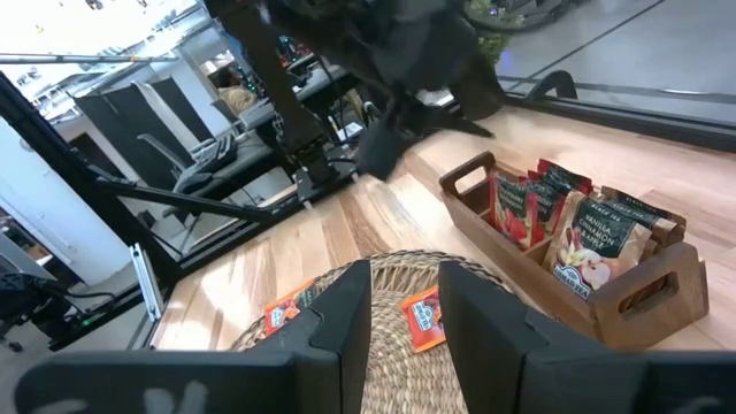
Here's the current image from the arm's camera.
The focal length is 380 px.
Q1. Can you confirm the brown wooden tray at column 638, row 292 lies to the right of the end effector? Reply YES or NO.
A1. YES.

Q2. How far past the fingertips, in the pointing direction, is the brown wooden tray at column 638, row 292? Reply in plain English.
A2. The forward distance from the fingertips along the gripper's axis to the brown wooden tray at column 638, row 292 is 9.3 centimetres.

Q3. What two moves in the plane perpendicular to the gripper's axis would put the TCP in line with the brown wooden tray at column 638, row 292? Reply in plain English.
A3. The alignment correction needed for the brown wooden tray at column 638, row 292 in the tool frame is 14.8 centimetres to the right and 6.8 centimetres down.

